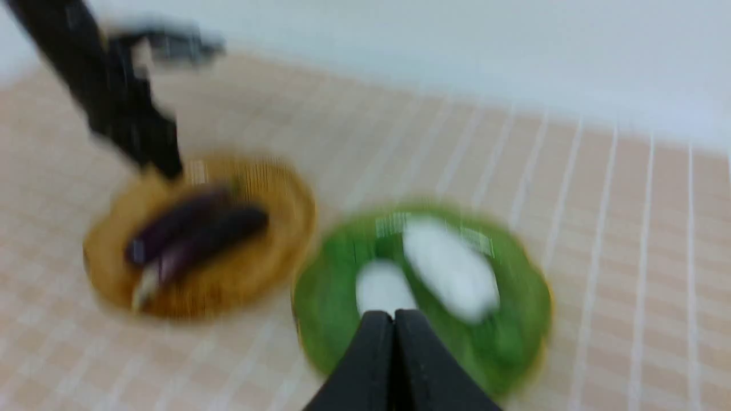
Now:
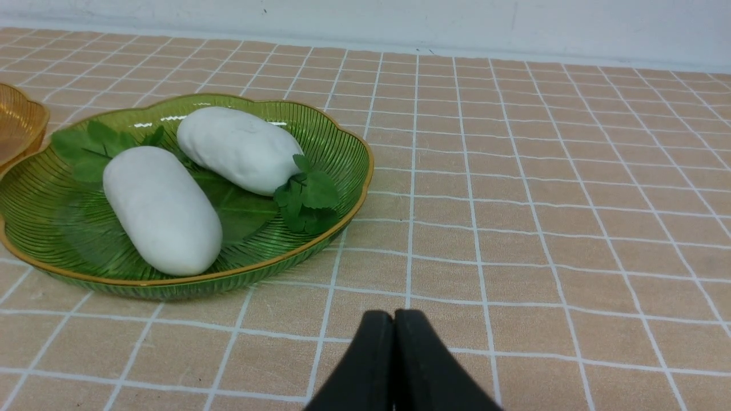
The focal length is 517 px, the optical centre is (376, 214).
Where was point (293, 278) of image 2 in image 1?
out of view
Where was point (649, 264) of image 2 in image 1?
out of view
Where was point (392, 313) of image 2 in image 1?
on the gripper
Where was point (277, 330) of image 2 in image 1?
out of view
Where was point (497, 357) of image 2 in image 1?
out of view
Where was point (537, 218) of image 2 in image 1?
out of view
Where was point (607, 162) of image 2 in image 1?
out of view
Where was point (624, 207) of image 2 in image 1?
out of view
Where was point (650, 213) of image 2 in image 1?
out of view
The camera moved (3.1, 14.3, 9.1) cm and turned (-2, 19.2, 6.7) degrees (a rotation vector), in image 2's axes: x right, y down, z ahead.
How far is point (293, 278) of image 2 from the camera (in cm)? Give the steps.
In image 1: out of view, so can't triangulate
Depth ≈ 33.4 cm
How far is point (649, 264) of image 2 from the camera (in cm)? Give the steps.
In image 1: out of view, so can't triangulate
Depth ≈ 36.6 cm
